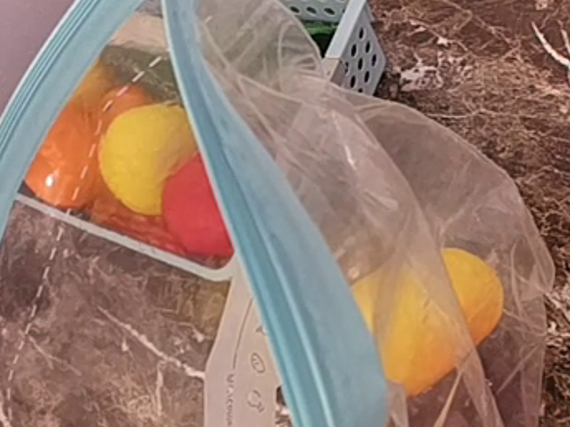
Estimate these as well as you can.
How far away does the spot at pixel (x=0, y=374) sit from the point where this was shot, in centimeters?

47.8 centimeters

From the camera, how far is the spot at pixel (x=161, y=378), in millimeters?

393 millimeters

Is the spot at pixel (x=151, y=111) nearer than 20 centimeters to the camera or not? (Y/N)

N

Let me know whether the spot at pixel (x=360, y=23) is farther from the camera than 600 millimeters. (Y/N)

N

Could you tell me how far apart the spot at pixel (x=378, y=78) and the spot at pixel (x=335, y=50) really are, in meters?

0.059 meters

